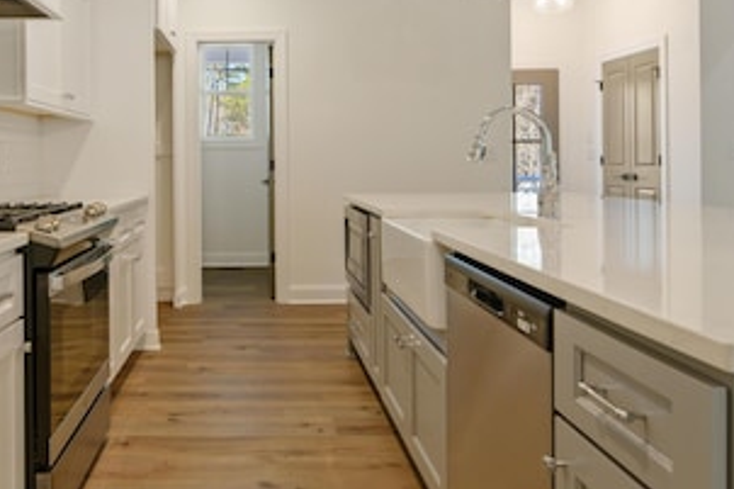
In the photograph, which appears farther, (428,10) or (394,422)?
(428,10)

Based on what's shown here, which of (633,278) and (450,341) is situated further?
(450,341)

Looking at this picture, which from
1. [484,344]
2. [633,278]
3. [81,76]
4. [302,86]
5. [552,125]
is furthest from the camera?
[552,125]

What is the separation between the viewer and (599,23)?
716 centimetres

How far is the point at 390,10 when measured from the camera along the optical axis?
16.6 feet

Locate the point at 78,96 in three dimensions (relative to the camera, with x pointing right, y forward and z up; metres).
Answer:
(-1.58, 3.22, 0.81)

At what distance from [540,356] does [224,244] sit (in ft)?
19.2

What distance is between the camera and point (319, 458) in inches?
101

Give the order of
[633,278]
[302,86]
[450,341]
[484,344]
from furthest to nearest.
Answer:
[302,86], [450,341], [484,344], [633,278]

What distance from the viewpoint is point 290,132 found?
4.99 m

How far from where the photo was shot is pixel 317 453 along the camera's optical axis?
2.60 metres

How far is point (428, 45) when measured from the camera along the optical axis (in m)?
5.15

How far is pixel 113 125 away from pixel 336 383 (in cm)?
192

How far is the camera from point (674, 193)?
20.6 ft

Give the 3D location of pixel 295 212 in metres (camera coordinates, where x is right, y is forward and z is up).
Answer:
(-0.60, 5.08, 0.27)

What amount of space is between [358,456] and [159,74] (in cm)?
356

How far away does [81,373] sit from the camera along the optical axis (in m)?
2.09

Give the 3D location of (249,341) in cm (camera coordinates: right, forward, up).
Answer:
(-76, 404, -59)

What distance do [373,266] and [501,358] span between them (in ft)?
5.24

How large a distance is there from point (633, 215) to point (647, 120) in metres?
4.66

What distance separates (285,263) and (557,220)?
125 inches

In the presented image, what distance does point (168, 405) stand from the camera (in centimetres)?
296

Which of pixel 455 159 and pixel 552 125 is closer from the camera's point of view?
pixel 455 159
